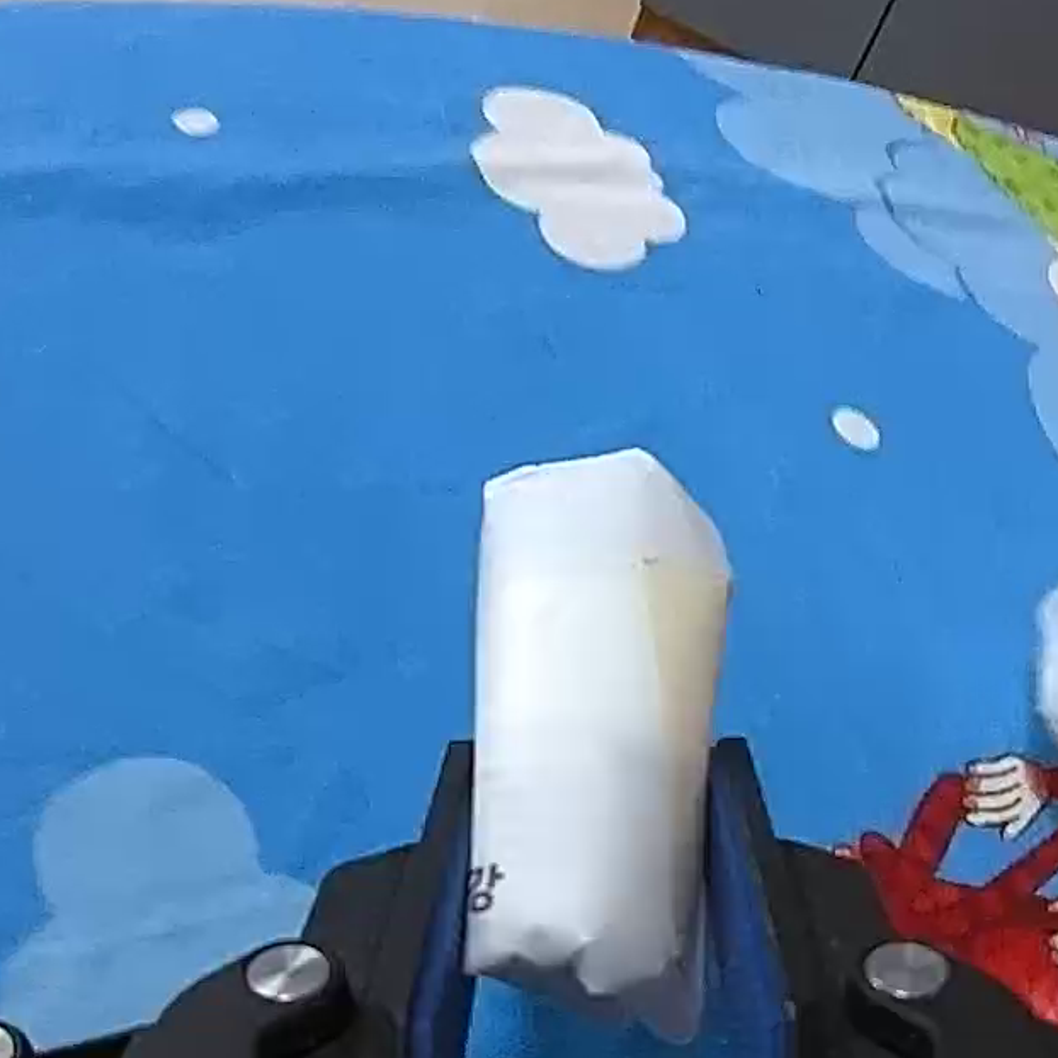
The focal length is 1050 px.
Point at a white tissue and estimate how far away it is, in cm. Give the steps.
Pixel: (599, 631)
Edge pixels: (476, 734), (707, 748)
Size in the image = √((707 − 476)² + (748 − 734)²) = 231 px
True size ≈ 2.5 cm
Depth = focal length × true size ÷ size in the image = 1050 × 2.5 ÷ 231 = 11.4 cm
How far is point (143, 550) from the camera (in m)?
0.173
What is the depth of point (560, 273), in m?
0.254
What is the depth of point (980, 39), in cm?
149.2
